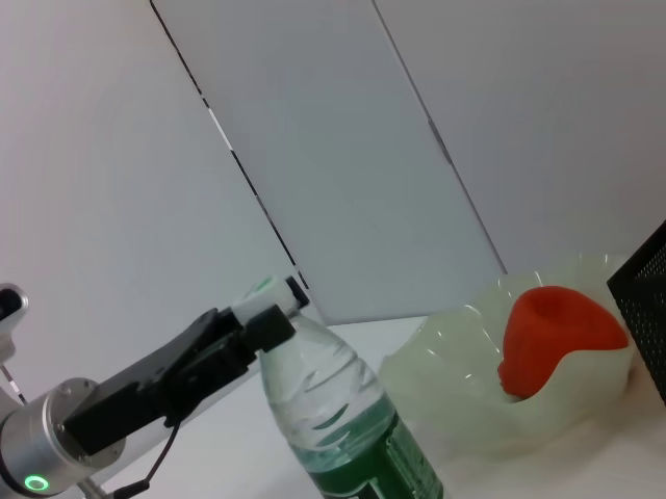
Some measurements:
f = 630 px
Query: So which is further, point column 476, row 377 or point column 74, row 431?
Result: point column 476, row 377
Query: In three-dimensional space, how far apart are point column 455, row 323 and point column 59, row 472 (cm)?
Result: approximately 32.4 cm
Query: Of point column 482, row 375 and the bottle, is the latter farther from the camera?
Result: no
